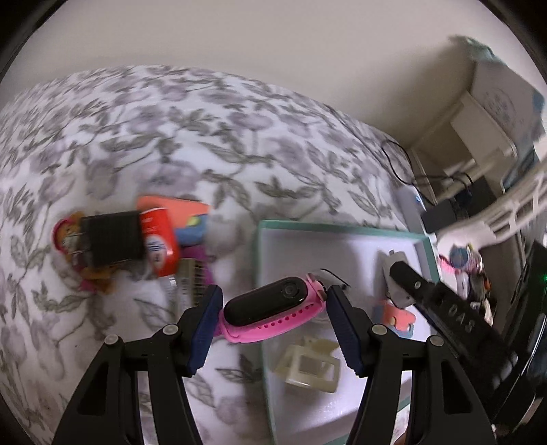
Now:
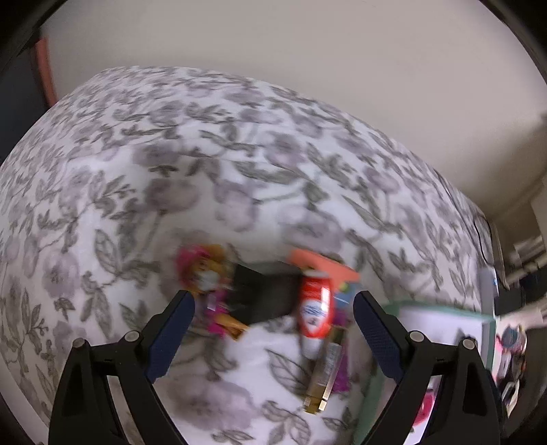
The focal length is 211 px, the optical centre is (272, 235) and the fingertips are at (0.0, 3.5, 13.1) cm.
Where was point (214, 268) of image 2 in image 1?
[76, 231]
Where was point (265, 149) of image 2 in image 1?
[129, 123]
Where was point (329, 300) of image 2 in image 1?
[167, 233]
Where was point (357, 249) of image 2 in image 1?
[215, 185]
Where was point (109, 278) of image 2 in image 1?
[22, 272]
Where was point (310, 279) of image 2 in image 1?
[144, 215]
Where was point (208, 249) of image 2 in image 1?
[71, 217]
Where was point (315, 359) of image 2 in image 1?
[175, 299]
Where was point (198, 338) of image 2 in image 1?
[83, 301]
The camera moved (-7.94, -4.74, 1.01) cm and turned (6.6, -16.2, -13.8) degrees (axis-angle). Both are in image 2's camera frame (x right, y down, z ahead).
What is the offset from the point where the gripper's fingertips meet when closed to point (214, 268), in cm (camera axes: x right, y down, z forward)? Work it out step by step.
Match in image 1: (76, 231)
Lens distortion: too large to triangulate
Depth ≈ 15.1 cm
Right of the camera ≈ -4.3 cm
Down from the camera ≈ 2.5 cm
From the fingertips = (right, down, depth) - fingertips = (-4.3, 2.5, 15.1) - (0.0, 3.5, 13.1) = (-4.3, -1.0, 2.0) cm
Between the fingers? no
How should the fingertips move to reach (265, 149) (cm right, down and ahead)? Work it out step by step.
Match in image 1: (129, 123)
Lens distortion: too large to triangulate
Depth ≈ 25.3 cm
Right of the camera ≈ -0.9 cm
Down from the camera ≈ -11.0 cm
From the fingertips = (right, down, depth) - fingertips = (-0.9, -11.0, 25.3) - (0.0, 3.5, 13.1) = (-0.9, -14.5, 12.2) cm
Between the fingers? no
